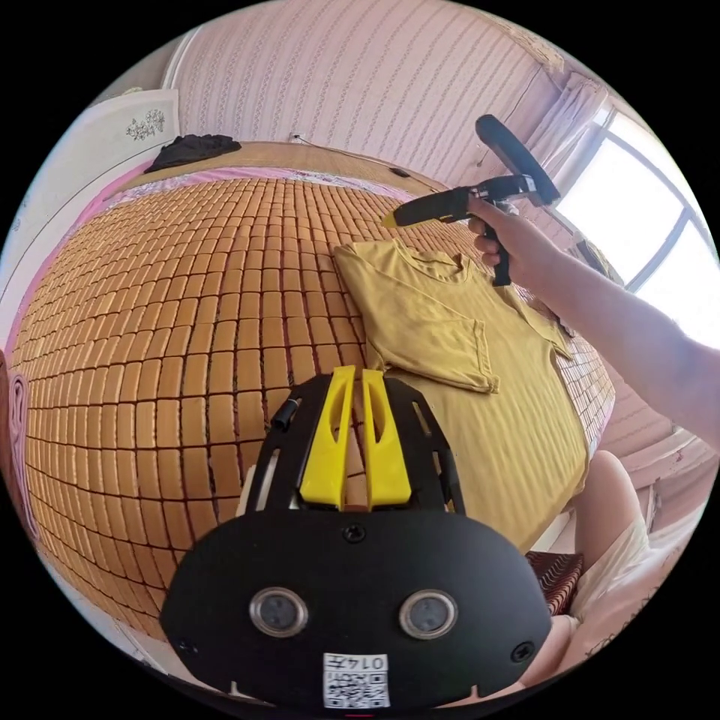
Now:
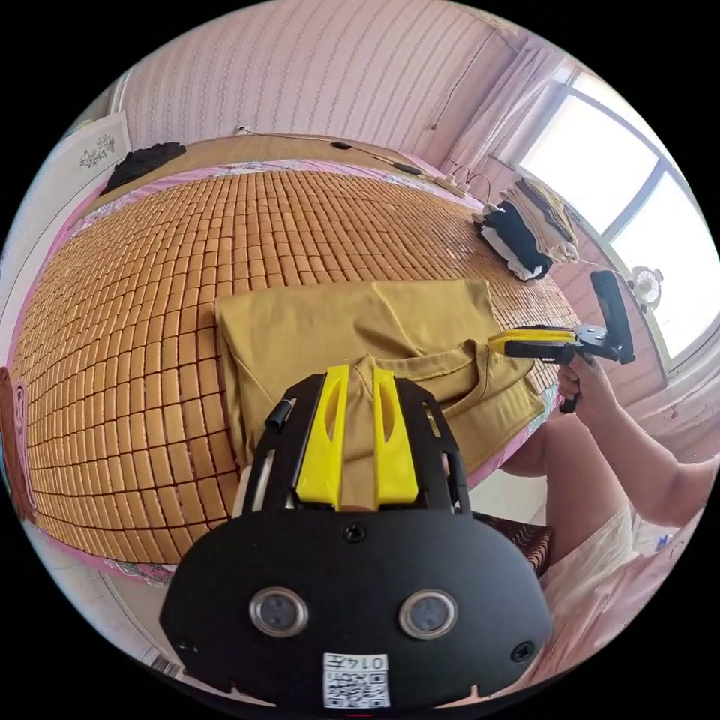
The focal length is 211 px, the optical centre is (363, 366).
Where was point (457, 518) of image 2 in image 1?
on the gripper
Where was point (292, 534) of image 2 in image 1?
on the gripper
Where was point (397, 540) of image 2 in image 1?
on the gripper
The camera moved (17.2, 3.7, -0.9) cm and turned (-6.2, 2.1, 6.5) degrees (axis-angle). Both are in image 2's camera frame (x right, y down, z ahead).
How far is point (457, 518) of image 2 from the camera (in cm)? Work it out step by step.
In image 1: it moves with the camera, so can't triangulate
Depth by eye ≈ 4.8 cm
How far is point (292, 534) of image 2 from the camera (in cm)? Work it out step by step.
In image 1: it moves with the camera, so can't triangulate
Depth by eye ≈ 4.4 cm
